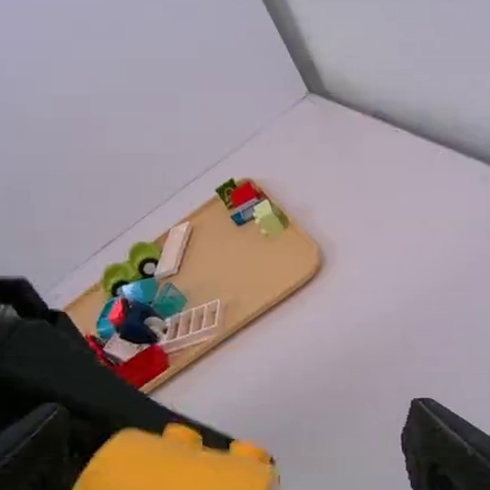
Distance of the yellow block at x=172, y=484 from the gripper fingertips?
Right now, the yellow block at x=172, y=484 is 0.9in from the gripper tips.
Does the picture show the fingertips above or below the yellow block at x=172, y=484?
In the picture, the fingertips are above the yellow block at x=172, y=484.
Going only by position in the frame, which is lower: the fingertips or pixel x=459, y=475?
In the frame, pixel x=459, y=475 appears lower than the fingertips.
